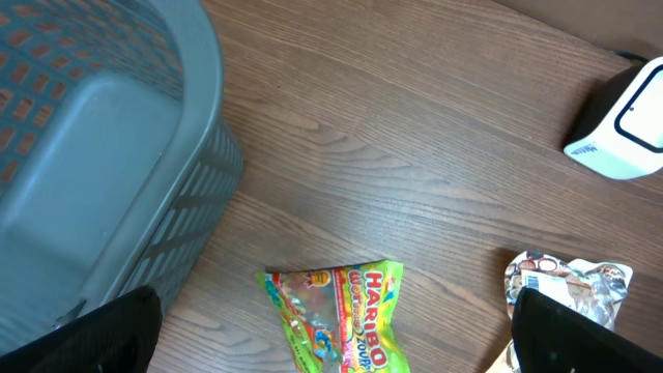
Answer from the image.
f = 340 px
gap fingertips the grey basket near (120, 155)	44.2 cm
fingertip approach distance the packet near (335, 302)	22.0 cm
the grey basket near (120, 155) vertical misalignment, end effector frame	8.0 cm down
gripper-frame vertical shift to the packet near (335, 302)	21.7 cm down
